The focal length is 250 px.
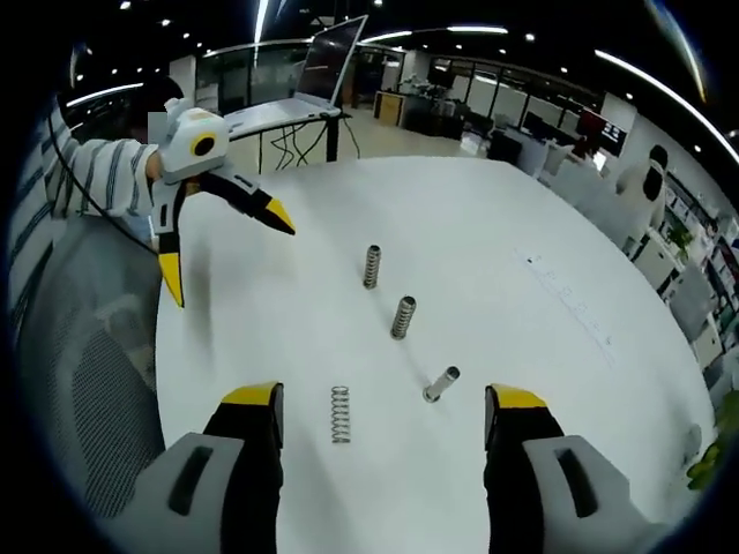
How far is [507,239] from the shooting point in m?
0.429

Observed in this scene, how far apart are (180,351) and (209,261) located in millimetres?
148

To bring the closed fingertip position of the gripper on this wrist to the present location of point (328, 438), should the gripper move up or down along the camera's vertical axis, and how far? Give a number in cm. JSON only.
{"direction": "down", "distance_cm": 7.3}

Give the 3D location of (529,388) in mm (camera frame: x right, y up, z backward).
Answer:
(173, -123, -224)

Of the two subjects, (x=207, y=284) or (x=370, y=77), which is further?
(x=370, y=77)

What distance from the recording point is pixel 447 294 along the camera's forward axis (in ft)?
1.016

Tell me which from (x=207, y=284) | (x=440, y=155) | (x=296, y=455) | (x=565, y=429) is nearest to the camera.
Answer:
(x=296, y=455)

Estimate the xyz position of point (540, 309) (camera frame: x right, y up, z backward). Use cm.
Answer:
(24.4, -4.3, -31.1)

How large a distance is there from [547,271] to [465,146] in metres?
4.810

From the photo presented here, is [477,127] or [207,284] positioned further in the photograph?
[477,127]

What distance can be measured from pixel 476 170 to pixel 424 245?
0.515 m

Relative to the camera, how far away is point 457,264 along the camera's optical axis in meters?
0.353

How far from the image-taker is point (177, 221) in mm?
168

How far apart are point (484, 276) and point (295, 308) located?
0.878 feet

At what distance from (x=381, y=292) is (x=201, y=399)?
241 millimetres

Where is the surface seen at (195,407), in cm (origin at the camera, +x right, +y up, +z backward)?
(-18.0, -12.4, -16.5)

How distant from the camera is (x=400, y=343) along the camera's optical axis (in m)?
0.253

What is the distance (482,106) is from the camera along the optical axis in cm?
402.9

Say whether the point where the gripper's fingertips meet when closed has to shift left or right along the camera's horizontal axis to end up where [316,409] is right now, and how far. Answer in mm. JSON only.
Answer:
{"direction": "left", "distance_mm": 60}

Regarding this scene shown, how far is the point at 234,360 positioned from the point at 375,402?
14.8 cm

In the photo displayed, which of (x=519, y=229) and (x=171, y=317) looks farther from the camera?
(x=519, y=229)

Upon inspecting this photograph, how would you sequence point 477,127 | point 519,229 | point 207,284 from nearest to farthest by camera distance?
1. point 207,284
2. point 519,229
3. point 477,127

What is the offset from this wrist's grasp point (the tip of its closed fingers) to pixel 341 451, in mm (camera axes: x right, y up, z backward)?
(-36, -83, -45)

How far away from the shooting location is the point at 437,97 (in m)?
3.924

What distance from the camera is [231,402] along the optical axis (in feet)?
0.258

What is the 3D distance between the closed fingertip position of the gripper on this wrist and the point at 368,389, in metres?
0.099

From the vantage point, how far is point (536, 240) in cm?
44.9
